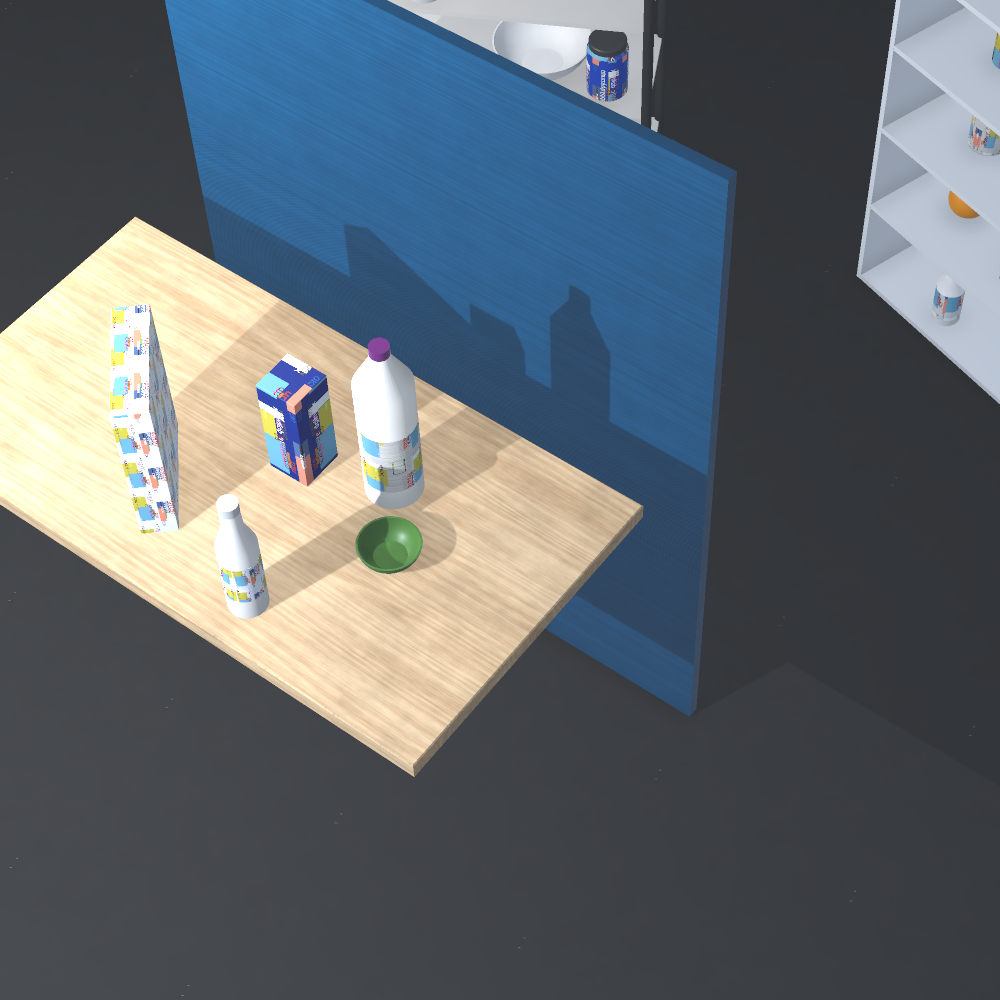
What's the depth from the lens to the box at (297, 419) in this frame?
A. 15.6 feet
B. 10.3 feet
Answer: B
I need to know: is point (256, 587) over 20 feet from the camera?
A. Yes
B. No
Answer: B
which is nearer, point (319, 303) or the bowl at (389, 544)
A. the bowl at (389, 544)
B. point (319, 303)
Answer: A
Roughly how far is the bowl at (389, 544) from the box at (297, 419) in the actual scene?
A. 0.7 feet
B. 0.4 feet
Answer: A
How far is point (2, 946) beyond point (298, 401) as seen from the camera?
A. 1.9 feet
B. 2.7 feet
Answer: A
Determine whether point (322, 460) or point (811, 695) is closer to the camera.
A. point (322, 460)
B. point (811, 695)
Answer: A
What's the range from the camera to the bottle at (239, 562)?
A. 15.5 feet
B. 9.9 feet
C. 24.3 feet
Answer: B
